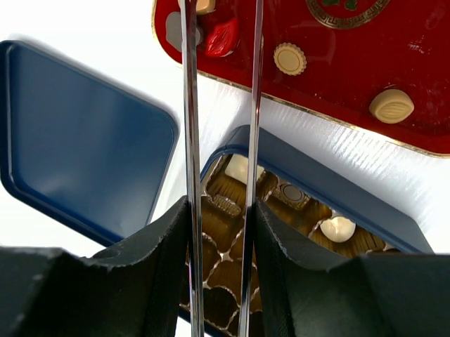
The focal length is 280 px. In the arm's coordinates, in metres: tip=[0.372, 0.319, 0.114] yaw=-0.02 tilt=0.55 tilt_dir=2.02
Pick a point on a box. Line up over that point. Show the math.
Box: at (316, 169)
Going straight down, the gripper lands at: (246, 157)
Gap right in the picture ≈ 0.053 m
Gap up in the picture ≈ -0.006 m
Picture right, in the arm's axes = (cos(yaw), sin(yaw)) = (cos(-0.02), sin(-0.02)) = (1.000, -0.020)
Picture up, in the arm's axes = (-sin(yaw), cos(yaw)) = (0.020, 1.000)
Move = gap right × picture right + gap up × picture up = 0.053 × (1.000, -0.020) + (-0.006) × (0.020, 1.000) = (0.053, -0.007) m
Target = tip + move = (0.372, 0.319) + (0.053, -0.007) = (0.425, 0.312) m
Distance to move = √(0.053² + (-0.007)²) = 0.053 m
Already lined up (within 0.02 m)? 0.053 ≥ 0.02, so no
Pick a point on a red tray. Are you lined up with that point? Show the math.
Red tray: at (422, 78)
Going straight down, the gripper lands at: (246, 157)
Gap right in the picture ≈ 0.113 m
Gap up in the picture ≈ 0.061 m
Picture right, in the arm's axes = (cos(yaw), sin(yaw)) = (cos(-0.02), sin(-0.02)) = (1.000, -0.020)
Picture up, in the arm's axes = (-sin(yaw), cos(yaw)) = (0.020, 1.000)
Move = gap right × picture right + gap up × picture up = 0.113 × (1.000, -0.020) + 0.061 × (0.020, 1.000) = (0.114, 0.059) m
Target = tip + move = (0.372, 0.319) + (0.114, 0.059) = (0.486, 0.378) m
Distance to move = √(0.114² + 0.059²) = 0.128 m
Lined up (within 0.02 m)? 0.128 ≥ 0.02, so no
